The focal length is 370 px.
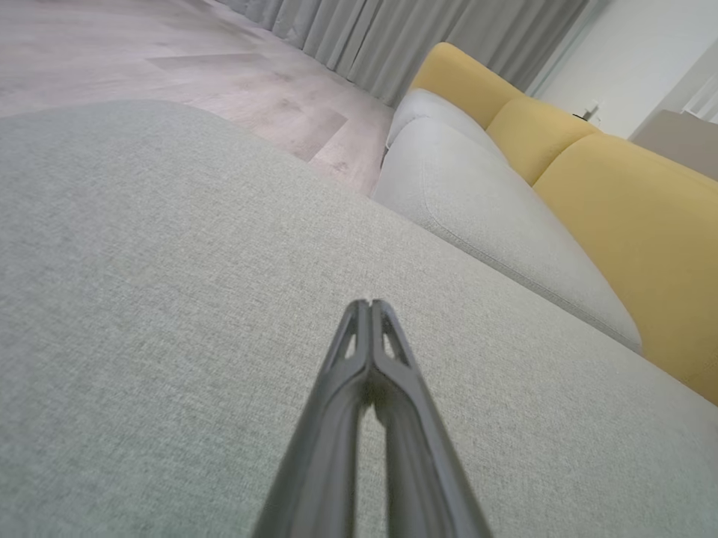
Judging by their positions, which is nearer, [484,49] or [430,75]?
[430,75]

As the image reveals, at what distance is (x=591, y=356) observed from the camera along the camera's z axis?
0.363 meters

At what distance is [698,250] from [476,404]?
844mm

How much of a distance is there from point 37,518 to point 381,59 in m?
3.727

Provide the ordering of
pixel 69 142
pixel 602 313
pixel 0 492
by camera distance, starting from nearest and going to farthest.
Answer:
pixel 0 492 → pixel 69 142 → pixel 602 313

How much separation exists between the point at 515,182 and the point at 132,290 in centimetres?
121.2

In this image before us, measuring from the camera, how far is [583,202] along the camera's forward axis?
1.206 metres

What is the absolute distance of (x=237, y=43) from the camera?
2.316 meters

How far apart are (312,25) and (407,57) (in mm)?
861

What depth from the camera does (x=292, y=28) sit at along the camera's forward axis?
321.2 centimetres

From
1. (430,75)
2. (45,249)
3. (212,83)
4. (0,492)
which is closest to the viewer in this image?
(0,492)

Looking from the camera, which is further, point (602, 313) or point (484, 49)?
point (484, 49)

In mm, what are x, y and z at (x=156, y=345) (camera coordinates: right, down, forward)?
(-89, 34, 159)

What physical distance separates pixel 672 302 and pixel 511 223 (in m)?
0.396

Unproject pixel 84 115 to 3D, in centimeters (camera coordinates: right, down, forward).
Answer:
(-21.8, -12.2, 29.2)

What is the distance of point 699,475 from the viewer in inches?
11.22

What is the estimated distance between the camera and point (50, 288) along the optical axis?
157mm

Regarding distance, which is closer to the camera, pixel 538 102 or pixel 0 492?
pixel 0 492

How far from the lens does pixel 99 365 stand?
0.468 ft

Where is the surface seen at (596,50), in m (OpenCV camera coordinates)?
(1.573, -1.454, 2.376)

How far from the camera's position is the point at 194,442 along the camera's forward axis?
0.138 meters

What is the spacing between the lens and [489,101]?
2.536m

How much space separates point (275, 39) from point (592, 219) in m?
2.974
